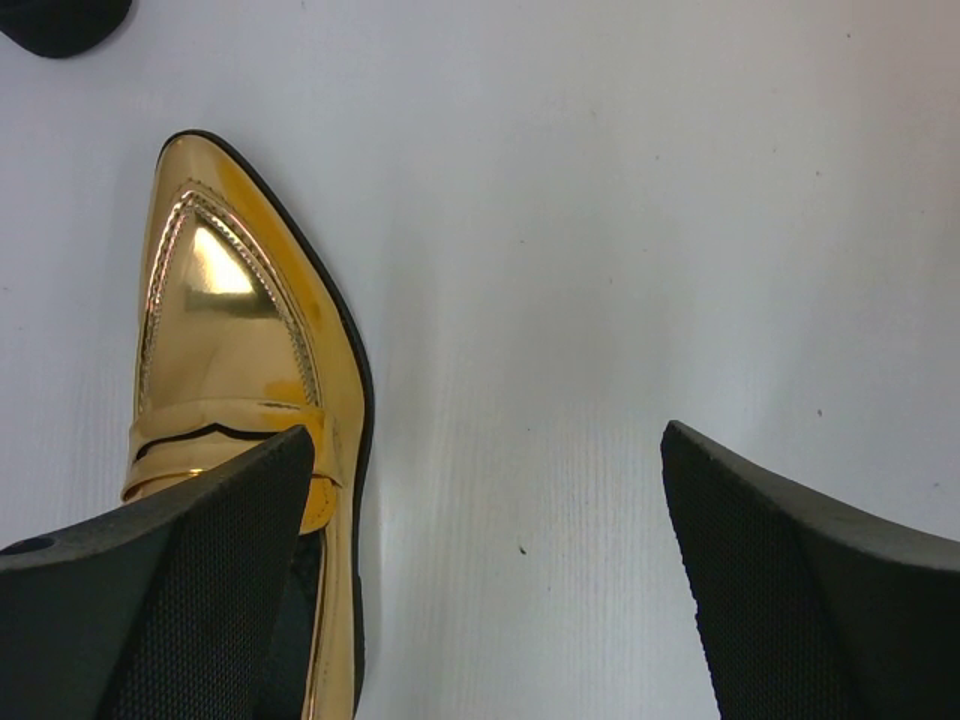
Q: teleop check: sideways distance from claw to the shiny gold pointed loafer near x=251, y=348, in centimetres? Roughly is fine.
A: 10 to the left
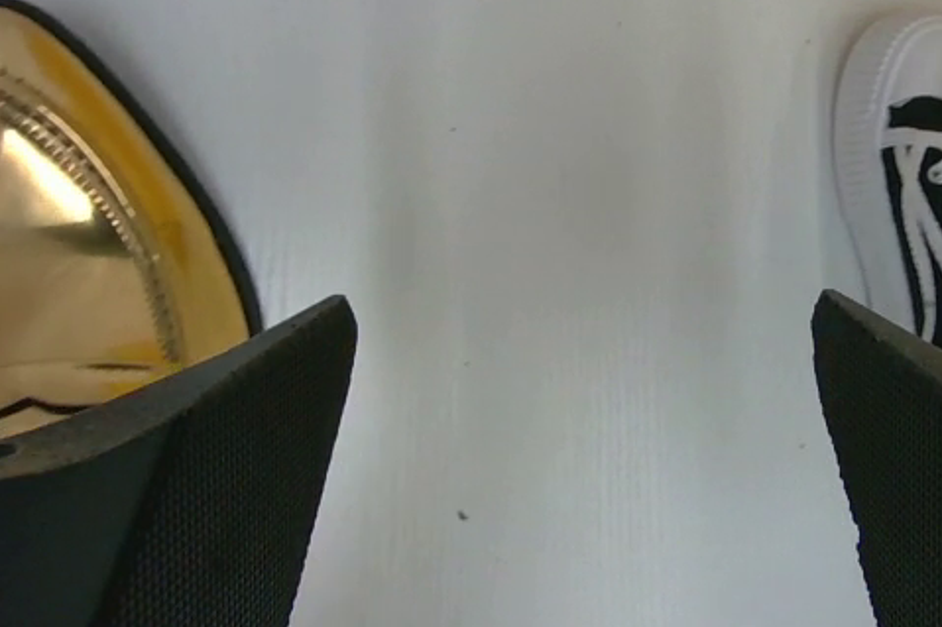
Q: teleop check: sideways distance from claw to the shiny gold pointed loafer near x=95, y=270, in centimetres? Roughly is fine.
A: 16 to the left
